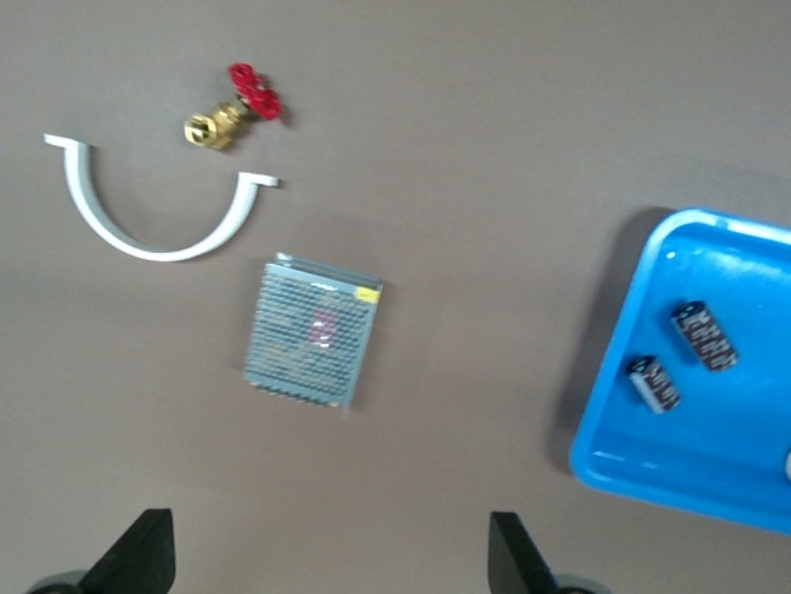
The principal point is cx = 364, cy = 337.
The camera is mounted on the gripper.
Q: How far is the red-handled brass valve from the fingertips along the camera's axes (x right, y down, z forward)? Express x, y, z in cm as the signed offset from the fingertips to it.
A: (-11.3, -23.3, 27.5)
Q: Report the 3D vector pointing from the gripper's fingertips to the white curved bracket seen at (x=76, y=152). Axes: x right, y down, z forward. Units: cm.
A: (-23.9, -22.2, 29.5)
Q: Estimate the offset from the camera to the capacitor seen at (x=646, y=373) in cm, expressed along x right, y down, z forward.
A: (25.0, 3.2, 47.2)
